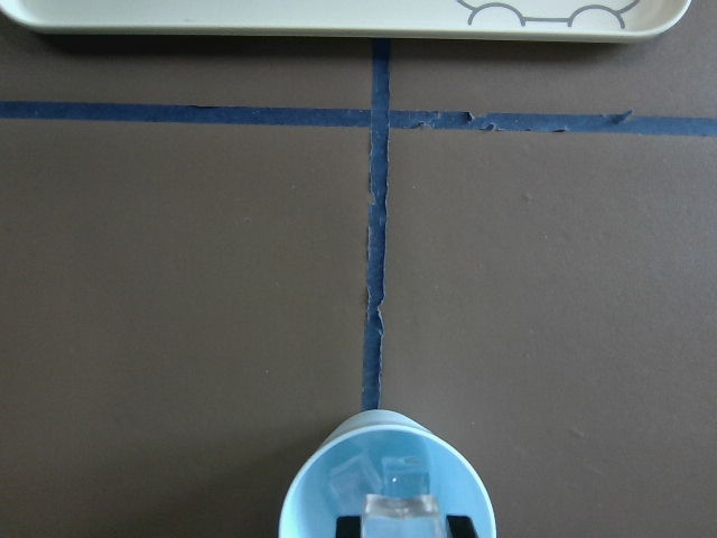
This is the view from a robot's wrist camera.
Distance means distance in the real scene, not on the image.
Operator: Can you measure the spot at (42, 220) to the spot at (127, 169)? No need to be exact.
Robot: 2 in.
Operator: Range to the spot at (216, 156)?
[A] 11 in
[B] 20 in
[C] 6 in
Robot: [A] 11 in
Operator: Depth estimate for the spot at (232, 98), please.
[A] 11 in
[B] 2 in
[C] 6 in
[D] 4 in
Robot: [A] 11 in
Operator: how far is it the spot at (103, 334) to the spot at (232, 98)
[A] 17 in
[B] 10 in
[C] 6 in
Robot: [C] 6 in
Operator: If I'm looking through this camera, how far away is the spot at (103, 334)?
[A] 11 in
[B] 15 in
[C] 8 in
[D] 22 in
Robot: [A] 11 in
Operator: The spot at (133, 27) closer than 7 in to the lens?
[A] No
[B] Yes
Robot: [A] No
